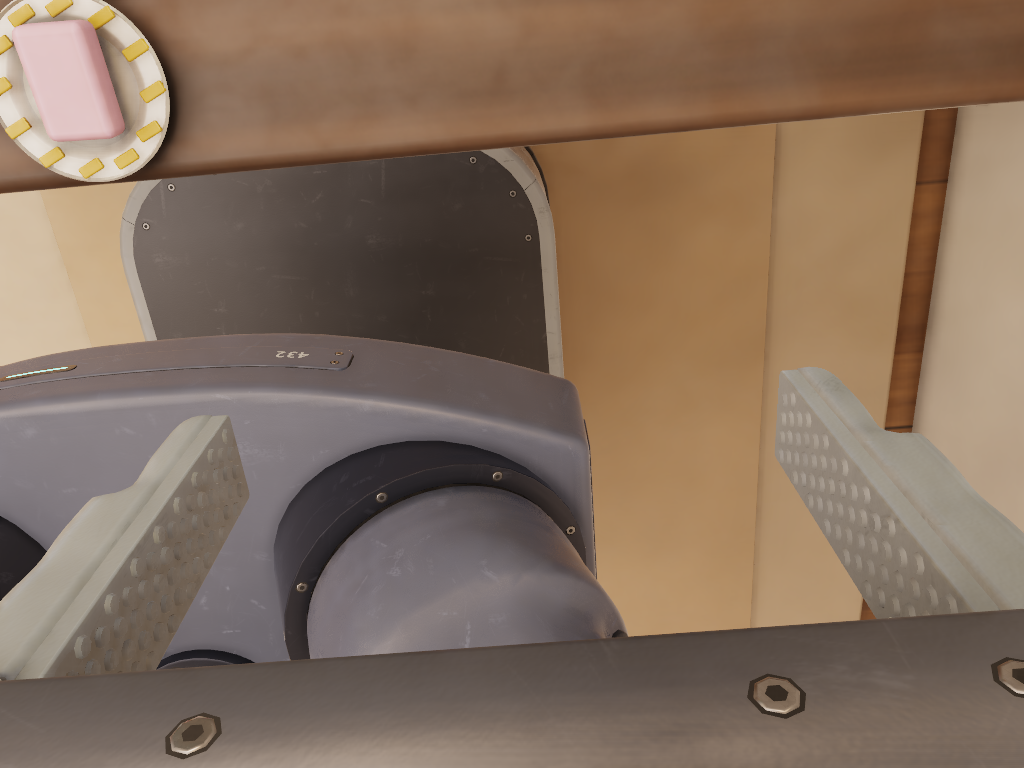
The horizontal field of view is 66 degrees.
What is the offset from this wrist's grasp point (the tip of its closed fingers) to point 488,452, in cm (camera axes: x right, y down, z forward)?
(-1.1, 2.4, 23.3)

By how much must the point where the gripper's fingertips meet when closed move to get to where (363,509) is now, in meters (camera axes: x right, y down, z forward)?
(-0.068, 0.048, 0.202)

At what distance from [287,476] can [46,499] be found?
128 millimetres

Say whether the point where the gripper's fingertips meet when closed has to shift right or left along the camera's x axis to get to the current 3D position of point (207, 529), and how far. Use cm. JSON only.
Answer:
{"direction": "left", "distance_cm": 5.5}

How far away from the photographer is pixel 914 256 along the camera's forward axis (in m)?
1.147

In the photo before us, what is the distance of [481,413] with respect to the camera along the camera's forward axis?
39.5cm

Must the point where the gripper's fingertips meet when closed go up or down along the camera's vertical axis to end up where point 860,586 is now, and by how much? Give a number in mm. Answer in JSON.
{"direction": "down", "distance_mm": 21}

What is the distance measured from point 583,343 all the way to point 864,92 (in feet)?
2.756

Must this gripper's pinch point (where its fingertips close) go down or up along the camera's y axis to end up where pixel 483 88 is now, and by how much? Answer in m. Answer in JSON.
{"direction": "up", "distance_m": 0.137}

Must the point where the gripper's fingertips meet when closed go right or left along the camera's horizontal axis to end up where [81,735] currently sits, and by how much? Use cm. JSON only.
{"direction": "left", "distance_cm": 3.7}

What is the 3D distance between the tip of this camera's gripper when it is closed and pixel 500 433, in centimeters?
23.2

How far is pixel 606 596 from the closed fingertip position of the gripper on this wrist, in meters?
0.200

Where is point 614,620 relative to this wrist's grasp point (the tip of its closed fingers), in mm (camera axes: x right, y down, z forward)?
(46, 93, 181)

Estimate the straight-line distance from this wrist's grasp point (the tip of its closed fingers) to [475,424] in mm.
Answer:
230

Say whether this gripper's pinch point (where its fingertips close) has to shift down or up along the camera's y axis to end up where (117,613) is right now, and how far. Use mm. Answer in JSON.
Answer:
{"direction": "down", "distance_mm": 23}

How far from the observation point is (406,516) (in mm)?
356

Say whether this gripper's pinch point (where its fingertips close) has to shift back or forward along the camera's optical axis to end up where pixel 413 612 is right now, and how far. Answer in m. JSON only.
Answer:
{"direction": "forward", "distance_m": 0.155}

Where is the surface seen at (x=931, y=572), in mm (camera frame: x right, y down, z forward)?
(54, 24, 101)

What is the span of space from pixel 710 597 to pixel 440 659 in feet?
4.576

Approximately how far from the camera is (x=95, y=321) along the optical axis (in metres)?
1.159
